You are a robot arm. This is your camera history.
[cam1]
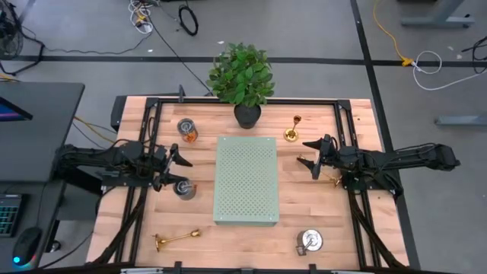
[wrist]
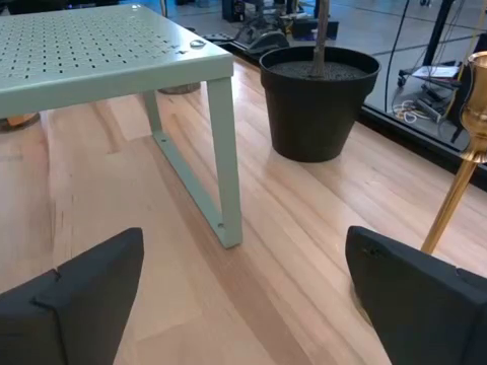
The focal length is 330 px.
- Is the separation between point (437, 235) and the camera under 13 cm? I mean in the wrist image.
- No.
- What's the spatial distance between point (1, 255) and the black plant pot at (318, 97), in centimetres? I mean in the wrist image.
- Approximately 30.6 cm.
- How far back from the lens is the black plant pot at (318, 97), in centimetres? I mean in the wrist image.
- Approximately 30.9 cm.
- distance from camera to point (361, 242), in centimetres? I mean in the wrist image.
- Approximately 10.0 cm.
